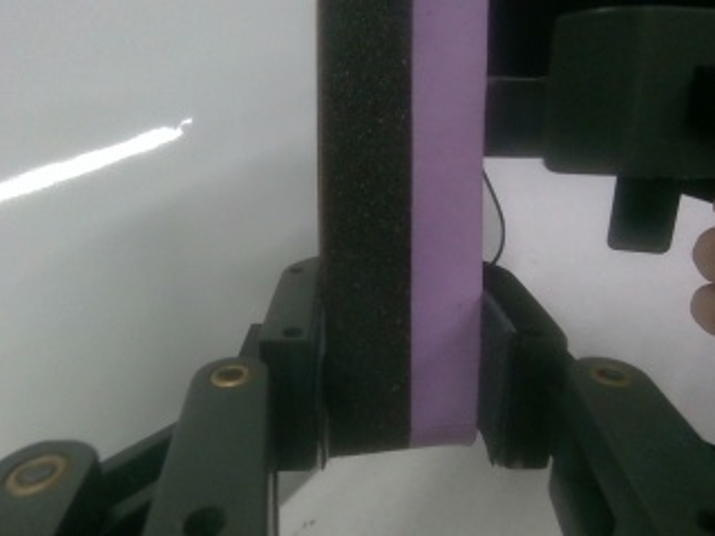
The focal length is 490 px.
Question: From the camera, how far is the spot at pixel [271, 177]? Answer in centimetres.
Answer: Roughly 21.5 centimetres.

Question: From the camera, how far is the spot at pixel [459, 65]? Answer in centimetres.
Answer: Roughly 7.4 centimetres.

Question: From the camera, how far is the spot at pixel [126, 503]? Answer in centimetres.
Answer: Roughly 5.8 centimetres.

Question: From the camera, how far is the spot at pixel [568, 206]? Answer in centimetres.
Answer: Roughly 41.5 centimetres.

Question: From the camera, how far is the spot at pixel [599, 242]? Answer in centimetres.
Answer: Roughly 37.7 centimetres.

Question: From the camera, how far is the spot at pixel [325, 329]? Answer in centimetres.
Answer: Roughly 8.0 centimetres.

